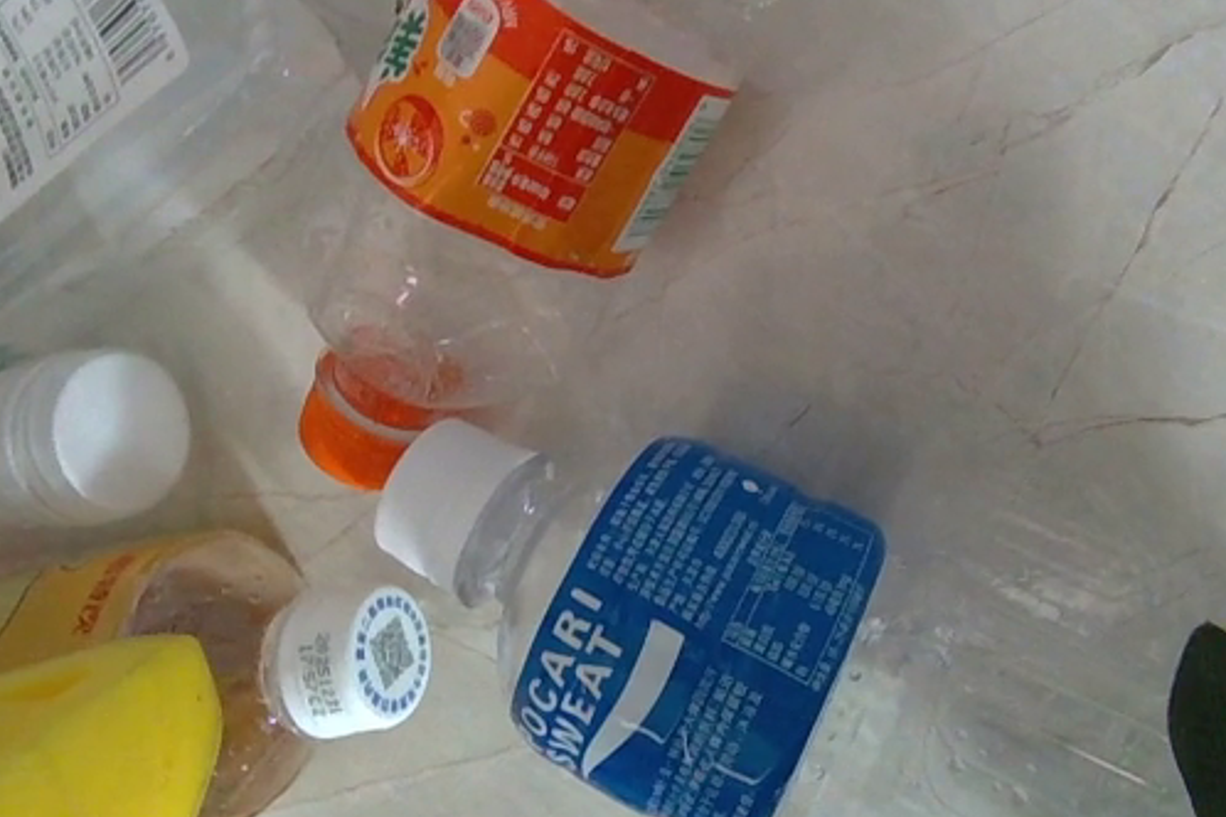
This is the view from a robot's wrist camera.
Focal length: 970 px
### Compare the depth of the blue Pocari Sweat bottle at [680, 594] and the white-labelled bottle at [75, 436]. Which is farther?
the white-labelled bottle

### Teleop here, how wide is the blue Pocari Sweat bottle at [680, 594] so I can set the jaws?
5.7 cm

